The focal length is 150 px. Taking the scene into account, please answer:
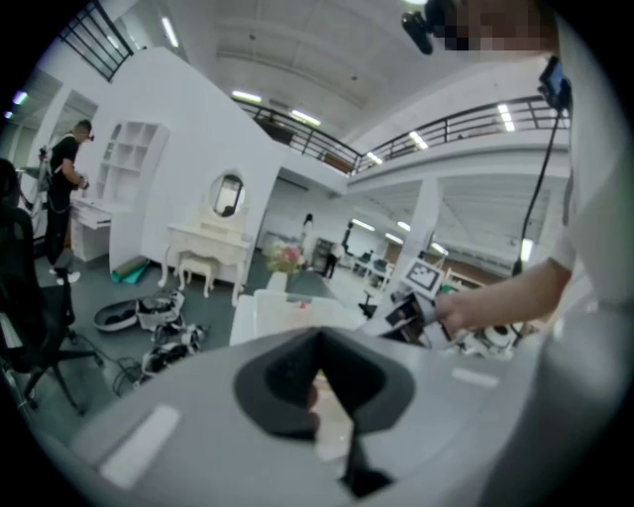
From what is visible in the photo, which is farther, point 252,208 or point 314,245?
point 314,245

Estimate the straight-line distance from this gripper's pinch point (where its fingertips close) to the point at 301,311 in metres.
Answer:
0.342

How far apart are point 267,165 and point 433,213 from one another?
7.404ft

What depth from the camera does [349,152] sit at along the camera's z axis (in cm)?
381.0

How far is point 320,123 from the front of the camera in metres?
4.580

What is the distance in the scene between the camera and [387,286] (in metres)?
1.909

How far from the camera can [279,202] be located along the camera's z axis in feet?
13.101

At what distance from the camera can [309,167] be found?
124.28 inches

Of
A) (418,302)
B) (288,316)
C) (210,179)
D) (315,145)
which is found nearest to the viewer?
(418,302)

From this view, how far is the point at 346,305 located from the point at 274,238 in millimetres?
2663

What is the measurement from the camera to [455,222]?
107.19 inches

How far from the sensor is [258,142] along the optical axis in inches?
64.34

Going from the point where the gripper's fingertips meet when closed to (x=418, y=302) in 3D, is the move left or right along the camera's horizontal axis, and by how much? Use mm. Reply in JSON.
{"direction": "right", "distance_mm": 147}

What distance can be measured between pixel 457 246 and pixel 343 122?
5498 millimetres

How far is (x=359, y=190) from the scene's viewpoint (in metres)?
3.163

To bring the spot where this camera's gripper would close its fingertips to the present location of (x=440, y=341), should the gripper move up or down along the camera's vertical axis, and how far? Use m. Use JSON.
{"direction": "down", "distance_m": 0.084}

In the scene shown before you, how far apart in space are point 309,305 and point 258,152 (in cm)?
209.8

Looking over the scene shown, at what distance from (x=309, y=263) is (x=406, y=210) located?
3.332m

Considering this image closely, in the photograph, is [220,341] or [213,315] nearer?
[220,341]

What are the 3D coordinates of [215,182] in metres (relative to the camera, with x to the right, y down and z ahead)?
(-1.330, -0.918, 1.605)

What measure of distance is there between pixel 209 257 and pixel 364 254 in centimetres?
502.5

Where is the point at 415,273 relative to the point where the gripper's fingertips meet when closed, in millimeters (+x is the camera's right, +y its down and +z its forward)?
(163, -17, 125)

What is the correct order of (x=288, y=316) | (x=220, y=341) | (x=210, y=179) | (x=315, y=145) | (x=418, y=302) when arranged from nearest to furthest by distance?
1. (x=418, y=302)
2. (x=288, y=316)
3. (x=220, y=341)
4. (x=210, y=179)
5. (x=315, y=145)

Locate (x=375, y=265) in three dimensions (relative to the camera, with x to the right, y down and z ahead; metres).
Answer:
(2.211, 0.481, 5.505)

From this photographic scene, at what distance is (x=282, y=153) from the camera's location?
5.960 feet

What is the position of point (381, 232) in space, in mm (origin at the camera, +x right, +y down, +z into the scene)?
(2439, -815, 5445)
